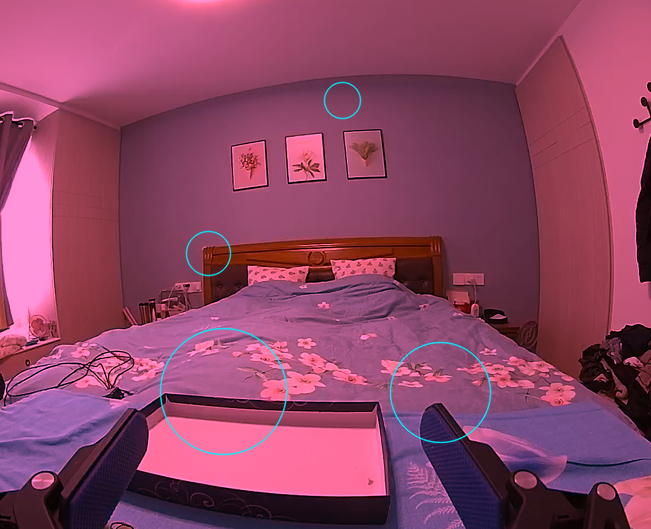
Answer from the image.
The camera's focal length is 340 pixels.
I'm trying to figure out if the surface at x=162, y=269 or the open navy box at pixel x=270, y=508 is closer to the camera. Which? the open navy box at pixel x=270, y=508
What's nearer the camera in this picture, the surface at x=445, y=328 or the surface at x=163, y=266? the surface at x=445, y=328
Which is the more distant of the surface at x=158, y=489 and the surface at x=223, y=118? the surface at x=223, y=118
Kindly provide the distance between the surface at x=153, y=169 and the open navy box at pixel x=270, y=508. 10.1 feet
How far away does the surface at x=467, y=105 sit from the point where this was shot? 7.7 feet
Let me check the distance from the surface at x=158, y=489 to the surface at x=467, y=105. 9.6 feet
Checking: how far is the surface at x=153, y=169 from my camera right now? 8.8 feet
